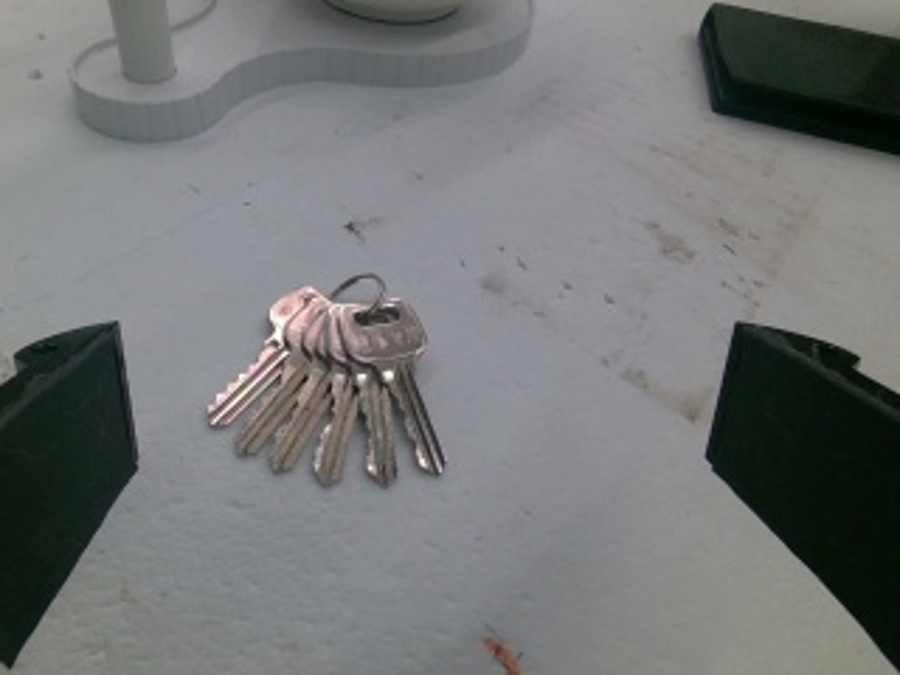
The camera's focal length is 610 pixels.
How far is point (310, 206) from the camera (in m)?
0.214
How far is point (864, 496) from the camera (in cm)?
6.8
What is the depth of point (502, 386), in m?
0.172
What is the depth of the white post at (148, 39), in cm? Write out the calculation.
Actual size ≈ 1.9 cm
Edges: (118, 44), (171, 36)
Size in the image = sqrt((171 - 118)^2 + (44 - 36)^2) = 54 px
Distance = focal length * actual size / size in the image = 610 * 1.9 / 54 = 21.5 cm
